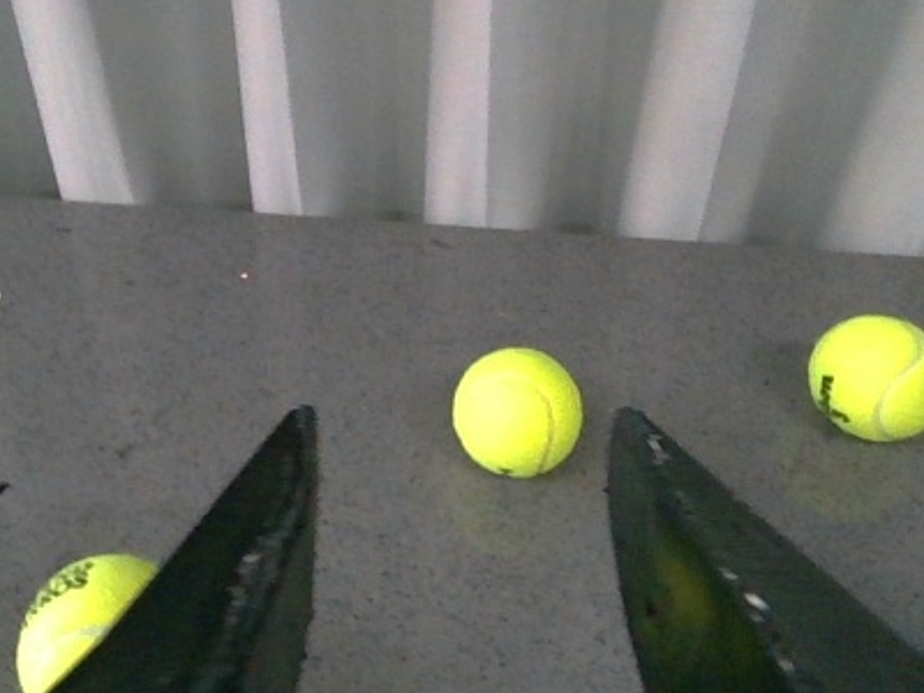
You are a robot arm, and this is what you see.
### How wide does the hand have to open to take the ball at x=516, y=405?
0.066 meters

### What depth would a depth sensor at the camera report for the ball at x=516, y=405?
0.464 meters

